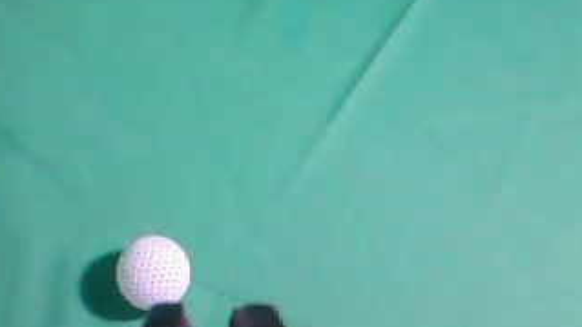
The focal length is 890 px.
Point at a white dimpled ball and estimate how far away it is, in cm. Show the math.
Location: (155, 263)
Edges: (116, 280), (189, 262)
Span in the image = √((189 − 116)² + (280 − 262)²) = 75 px
Physical span ≈ 4.0 cm
Distance = focal length × physical span / span in the image = 890 × 4.0 / 75 = 47.5 cm
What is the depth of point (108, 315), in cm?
50.5
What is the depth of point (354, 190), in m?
0.541
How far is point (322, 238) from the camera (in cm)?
52.7
